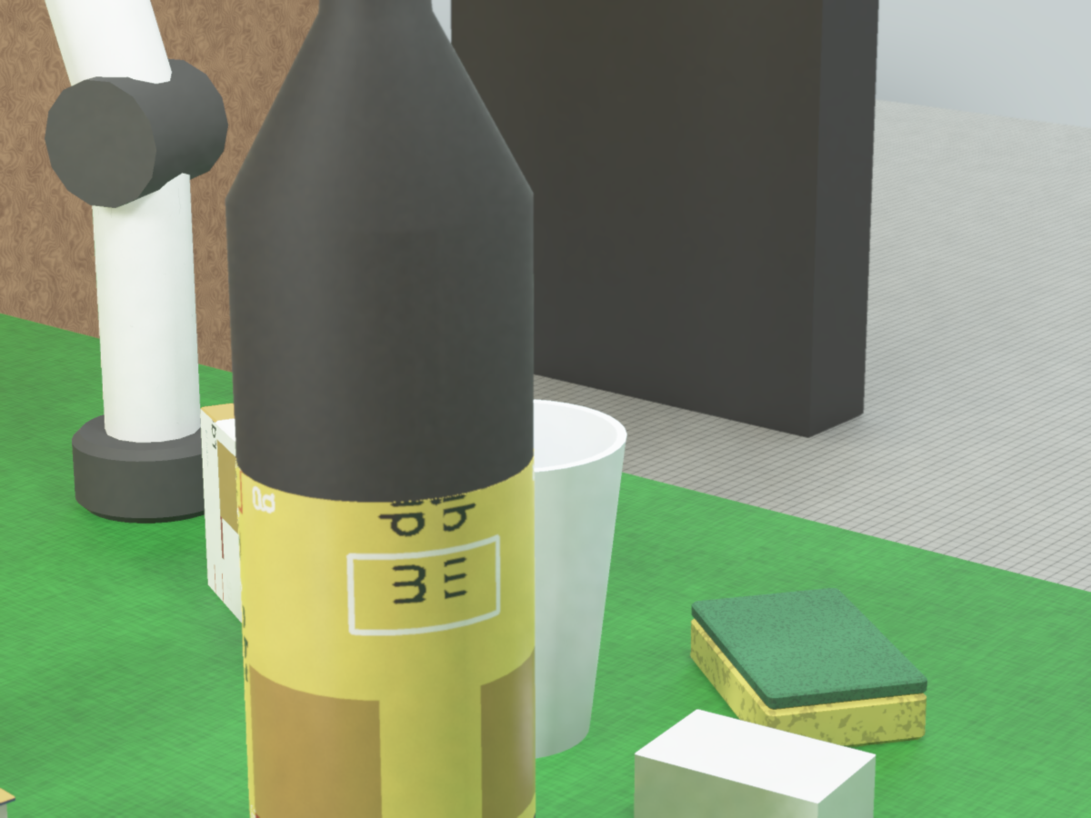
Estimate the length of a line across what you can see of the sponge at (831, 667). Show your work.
Real span ≈ 7.9 cm
Edge pixels: (709, 680), (910, 660)
Apparent span = √((910 - 709)² + (680 - 660)²) = 202 px
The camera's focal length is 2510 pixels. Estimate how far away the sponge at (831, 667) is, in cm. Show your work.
Depth = focal length × real span / apparent span = 2510 × 7.9 / 202 = 98.2 cm
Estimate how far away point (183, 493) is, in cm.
113.2
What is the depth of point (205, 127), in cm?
111.5
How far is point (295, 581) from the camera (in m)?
0.713
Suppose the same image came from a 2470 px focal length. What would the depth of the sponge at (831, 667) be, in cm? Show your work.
Depth = focal length × real span / apparent span = 2470 × 7.9 / 202 = 96.6 cm
